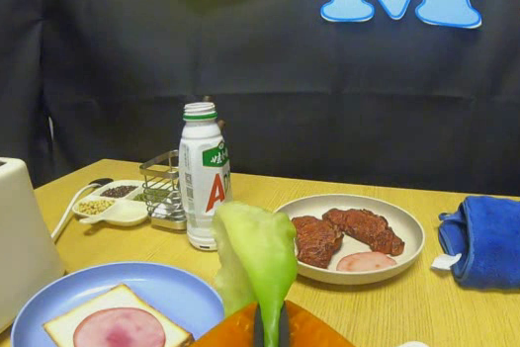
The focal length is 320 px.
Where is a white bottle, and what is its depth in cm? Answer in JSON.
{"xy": [202, 175], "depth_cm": 37.4}
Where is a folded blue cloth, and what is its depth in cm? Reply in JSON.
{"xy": [512, 242], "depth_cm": 27.6}
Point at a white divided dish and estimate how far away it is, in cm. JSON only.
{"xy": [112, 200], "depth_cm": 51.3}
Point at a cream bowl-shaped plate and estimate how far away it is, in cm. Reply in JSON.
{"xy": [414, 230], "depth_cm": 39.1}
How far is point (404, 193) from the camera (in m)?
0.570
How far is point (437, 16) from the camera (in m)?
0.517
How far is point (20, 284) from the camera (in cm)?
22.9
